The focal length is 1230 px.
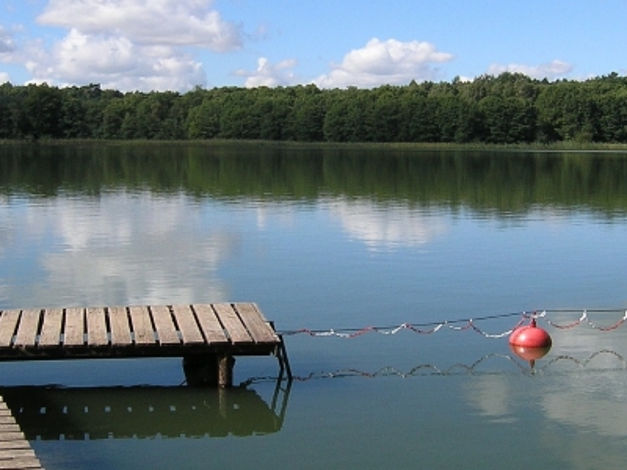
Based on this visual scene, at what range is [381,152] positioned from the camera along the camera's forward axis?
251 feet

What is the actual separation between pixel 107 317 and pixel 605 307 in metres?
6.20

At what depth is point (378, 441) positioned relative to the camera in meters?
8.29

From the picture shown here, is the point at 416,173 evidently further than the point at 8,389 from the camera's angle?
Yes

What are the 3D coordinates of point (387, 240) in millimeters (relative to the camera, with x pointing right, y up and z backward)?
(1223, -90, -20258)

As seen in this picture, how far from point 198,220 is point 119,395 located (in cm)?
1498

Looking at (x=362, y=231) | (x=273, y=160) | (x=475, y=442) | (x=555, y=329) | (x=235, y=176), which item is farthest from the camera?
(x=273, y=160)

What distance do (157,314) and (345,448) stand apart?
110 inches

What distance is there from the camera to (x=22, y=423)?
8.56 m

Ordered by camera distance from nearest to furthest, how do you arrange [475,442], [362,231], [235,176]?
1. [475,442]
2. [362,231]
3. [235,176]

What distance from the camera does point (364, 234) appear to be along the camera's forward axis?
2124 centimetres

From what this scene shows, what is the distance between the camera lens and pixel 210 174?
4399 cm

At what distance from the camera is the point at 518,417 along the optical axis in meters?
8.98

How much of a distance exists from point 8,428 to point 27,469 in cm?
85

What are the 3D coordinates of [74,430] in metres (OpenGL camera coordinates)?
(-1.65, -1.34, -8.50)

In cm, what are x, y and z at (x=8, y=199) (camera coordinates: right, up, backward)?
(-727, 84, -2948)

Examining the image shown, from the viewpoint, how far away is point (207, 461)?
795 cm

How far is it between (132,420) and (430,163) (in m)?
47.9

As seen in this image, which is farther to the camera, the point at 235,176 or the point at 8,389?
the point at 235,176

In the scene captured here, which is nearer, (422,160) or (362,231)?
(362,231)

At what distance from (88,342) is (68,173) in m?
37.0

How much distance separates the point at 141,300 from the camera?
1377 cm

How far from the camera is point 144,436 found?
27.6ft
